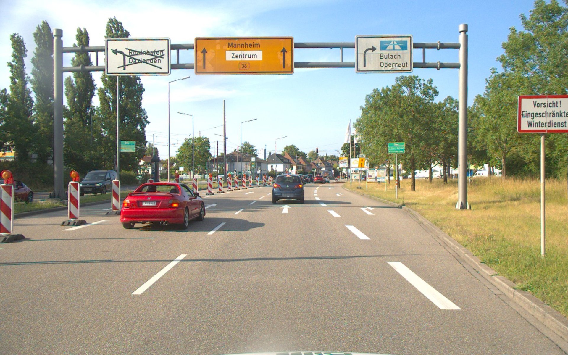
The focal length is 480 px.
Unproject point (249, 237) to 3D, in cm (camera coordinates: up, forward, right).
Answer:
(-145, 1151, -95)

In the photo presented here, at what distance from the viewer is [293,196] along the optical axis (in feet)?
79.1

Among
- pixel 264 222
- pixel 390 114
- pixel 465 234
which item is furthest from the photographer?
pixel 390 114

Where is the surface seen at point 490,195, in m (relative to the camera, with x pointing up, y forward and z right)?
(-1.10, 25.78, 10.88)

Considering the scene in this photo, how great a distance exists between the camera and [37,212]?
17.0 m

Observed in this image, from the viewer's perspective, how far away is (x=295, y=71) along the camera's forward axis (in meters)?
20.6

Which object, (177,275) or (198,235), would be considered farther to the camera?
(198,235)

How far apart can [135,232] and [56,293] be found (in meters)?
6.43

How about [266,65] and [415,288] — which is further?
[266,65]

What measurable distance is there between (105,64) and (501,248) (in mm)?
19317

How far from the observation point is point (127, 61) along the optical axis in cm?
2024

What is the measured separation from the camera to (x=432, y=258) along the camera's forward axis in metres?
8.93

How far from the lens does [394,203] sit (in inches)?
970

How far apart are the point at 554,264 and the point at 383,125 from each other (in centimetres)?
3404

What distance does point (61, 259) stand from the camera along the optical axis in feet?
27.0

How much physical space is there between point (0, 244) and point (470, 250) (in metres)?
9.68

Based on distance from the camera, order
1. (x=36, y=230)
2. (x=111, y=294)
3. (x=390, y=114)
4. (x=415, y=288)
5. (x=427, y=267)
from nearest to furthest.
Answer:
1. (x=111, y=294)
2. (x=415, y=288)
3. (x=427, y=267)
4. (x=36, y=230)
5. (x=390, y=114)

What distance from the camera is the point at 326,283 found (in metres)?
6.75

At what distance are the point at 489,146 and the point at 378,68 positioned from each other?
15.6m

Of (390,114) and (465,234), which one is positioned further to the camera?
(390,114)

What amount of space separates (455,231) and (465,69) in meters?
9.73

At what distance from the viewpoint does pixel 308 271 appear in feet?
24.9

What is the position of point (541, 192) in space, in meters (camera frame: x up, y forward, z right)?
(-0.82, 22.63, 11.98)
